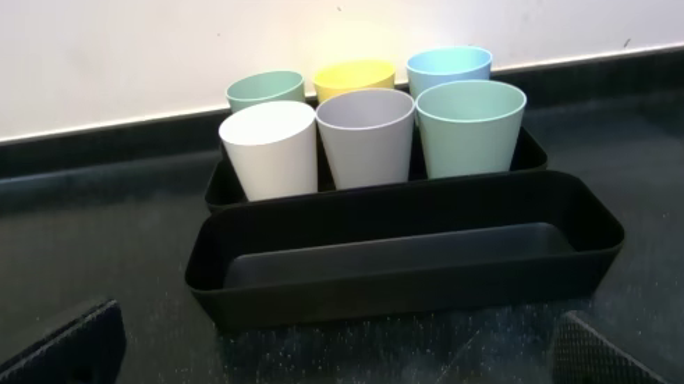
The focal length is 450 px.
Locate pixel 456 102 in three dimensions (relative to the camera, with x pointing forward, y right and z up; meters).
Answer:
(0.362, 0.089, 0.071)

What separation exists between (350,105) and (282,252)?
5.10 inches

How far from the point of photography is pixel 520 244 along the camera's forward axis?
0.32 m

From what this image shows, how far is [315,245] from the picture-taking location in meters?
0.34

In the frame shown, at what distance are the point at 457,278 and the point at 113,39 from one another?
1.327ft

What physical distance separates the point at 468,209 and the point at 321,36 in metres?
0.23

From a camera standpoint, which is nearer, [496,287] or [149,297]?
[496,287]

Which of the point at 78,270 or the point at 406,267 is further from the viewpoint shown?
the point at 78,270

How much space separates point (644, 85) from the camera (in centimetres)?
47.1

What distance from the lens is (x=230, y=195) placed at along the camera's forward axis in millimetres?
374

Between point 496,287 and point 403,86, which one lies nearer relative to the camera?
point 496,287

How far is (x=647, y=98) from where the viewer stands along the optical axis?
0.48 metres

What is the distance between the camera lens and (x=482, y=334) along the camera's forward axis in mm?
266

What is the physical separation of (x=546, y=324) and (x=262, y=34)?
13.97 inches

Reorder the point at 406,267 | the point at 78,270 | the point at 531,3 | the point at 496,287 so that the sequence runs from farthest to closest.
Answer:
the point at 531,3, the point at 78,270, the point at 406,267, the point at 496,287

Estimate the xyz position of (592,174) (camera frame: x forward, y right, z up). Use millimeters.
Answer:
(388, 208, 14)

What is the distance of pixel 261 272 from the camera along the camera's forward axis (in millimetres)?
329

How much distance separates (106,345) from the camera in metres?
0.10

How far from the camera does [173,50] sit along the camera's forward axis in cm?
45.1

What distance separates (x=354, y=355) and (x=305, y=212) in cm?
10.9

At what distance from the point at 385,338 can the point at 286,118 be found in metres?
0.19

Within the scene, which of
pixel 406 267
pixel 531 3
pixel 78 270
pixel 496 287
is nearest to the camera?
pixel 496 287

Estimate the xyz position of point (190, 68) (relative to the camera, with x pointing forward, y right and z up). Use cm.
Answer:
(46.1, -15.8, 12.8)
